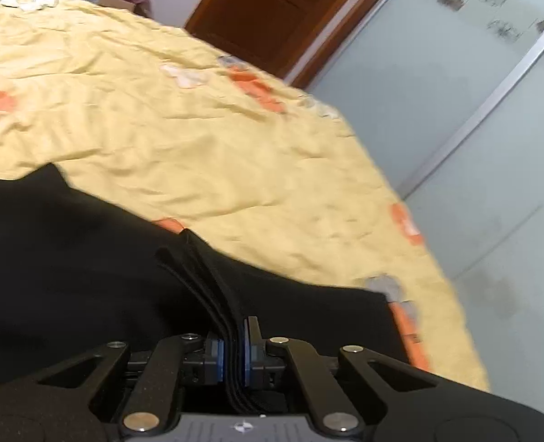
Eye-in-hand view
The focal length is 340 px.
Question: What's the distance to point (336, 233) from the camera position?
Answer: Around 35.6 cm.

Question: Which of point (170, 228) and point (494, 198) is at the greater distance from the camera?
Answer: Point (494, 198).

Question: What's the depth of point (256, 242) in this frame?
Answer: Around 26.6 cm.

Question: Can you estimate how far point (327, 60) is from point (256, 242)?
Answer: Around 131.9 cm.

